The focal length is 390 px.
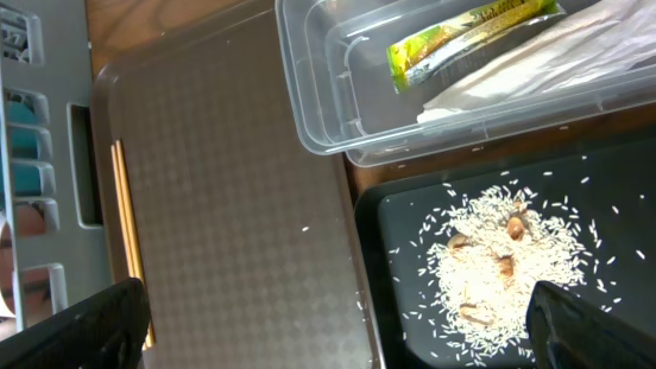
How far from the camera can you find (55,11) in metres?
0.45

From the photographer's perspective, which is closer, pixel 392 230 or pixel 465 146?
pixel 465 146

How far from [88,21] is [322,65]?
0.37 metres

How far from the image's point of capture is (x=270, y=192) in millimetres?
387

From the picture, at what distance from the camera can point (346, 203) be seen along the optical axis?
0.35 metres

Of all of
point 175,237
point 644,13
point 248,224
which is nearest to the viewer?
point 644,13

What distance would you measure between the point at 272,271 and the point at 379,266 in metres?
0.11

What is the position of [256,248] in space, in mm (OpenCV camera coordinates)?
(-72, 65, 392)

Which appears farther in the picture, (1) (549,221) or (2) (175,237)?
(2) (175,237)

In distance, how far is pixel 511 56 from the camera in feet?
0.93

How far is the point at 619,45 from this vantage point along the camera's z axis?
0.26m

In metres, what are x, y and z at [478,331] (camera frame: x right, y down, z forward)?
(0.123, 0.120, 0.314)

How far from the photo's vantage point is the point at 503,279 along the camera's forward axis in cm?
30.7

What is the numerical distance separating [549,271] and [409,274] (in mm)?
109

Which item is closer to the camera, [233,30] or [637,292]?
[637,292]

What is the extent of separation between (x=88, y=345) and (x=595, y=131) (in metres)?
0.34

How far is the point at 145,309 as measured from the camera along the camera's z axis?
0.322 feet

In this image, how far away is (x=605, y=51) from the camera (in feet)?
0.87

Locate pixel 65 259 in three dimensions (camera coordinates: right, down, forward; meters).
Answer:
(-0.281, 0.080, 0.417)

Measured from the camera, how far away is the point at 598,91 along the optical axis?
264mm

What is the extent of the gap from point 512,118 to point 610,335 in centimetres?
25.8

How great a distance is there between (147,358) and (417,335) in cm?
30.8

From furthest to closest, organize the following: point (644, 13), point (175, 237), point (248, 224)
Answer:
point (175, 237) → point (248, 224) → point (644, 13)
